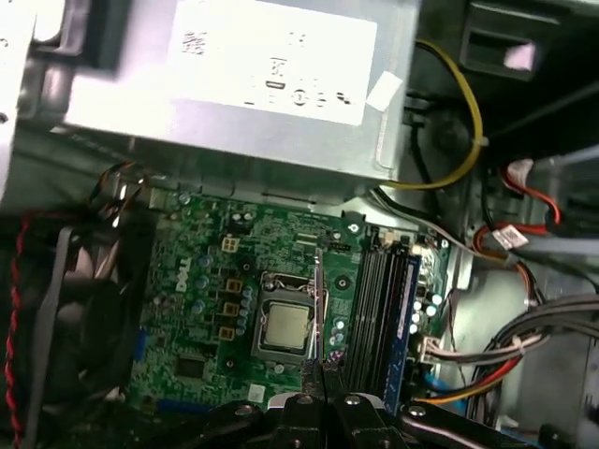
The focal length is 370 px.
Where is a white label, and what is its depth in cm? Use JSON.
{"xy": [271, 55], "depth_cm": 14.5}
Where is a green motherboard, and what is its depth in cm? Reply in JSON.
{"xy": [196, 280], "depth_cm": 28.4}
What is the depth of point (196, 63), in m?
0.144
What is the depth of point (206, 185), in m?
0.294
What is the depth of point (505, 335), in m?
0.247
